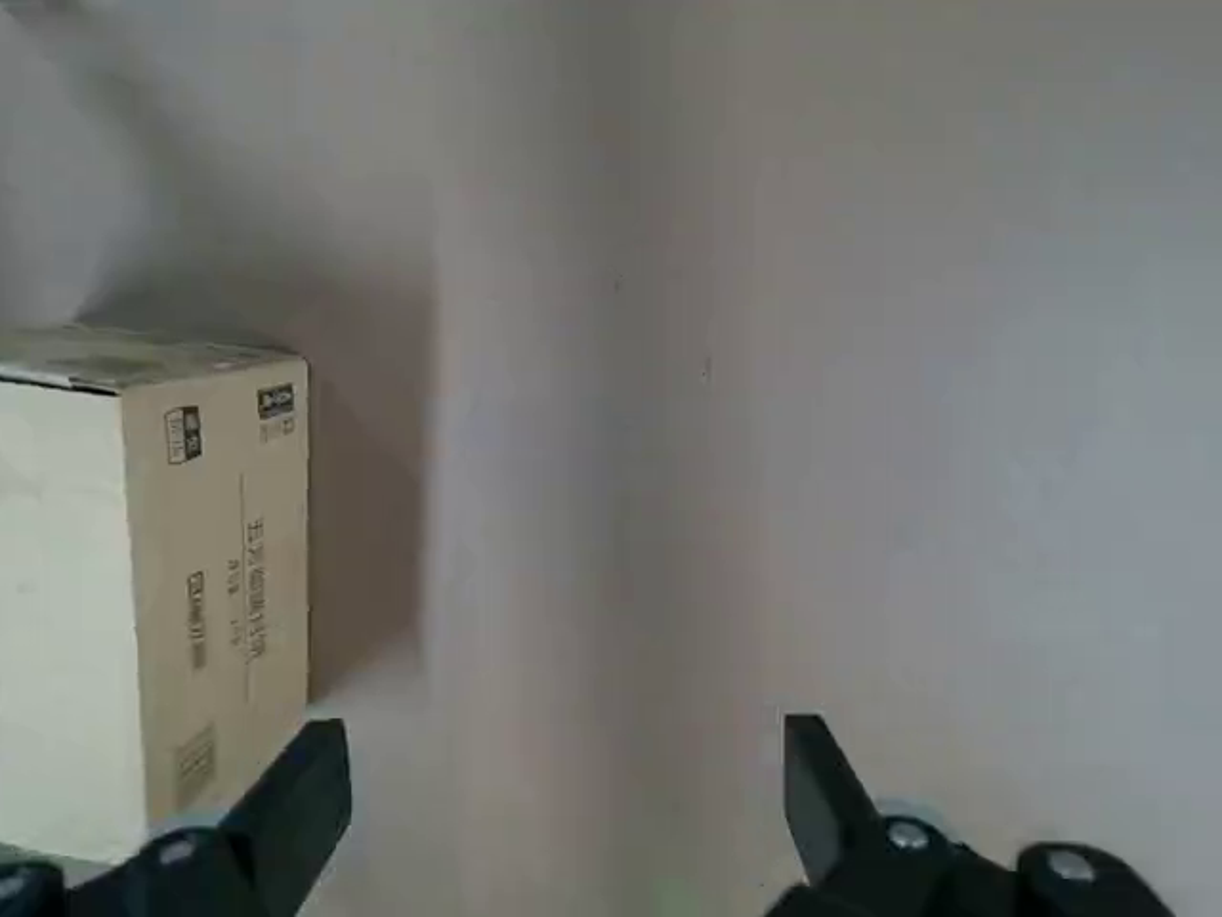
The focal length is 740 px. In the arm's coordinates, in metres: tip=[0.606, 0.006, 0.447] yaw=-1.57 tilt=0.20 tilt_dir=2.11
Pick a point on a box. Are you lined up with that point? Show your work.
Box: pixel (155, 595)
Spot straight below the gripper: (701, 410)
Offset right in the image ≈ -0.339 m
Offset up in the image ≈ -0.100 m
Image right, in the arm's axes = (cos(yaw), sin(yaw)) = (cos(-1.57), sin(-1.57)) = (0.001, -1.000)
Image up, in the arm's axes = (-sin(yaw), cos(yaw)) = (1.000, 0.001)
Move = offset right × image right + offset up × image up = -0.339 × (0.001, -1.000) + (-0.100) × (1.000, 0.001) = (-0.100, 0.339) m
Target = tip + move = (0.606, 0.006) + (-0.100, 0.339) = (0.506, 0.345) m
Distance to move = √((-0.100)² + 0.339²) = 0.353 m
Lined up (within 0.02 m)? 0.353 ≥ 0.02, so no
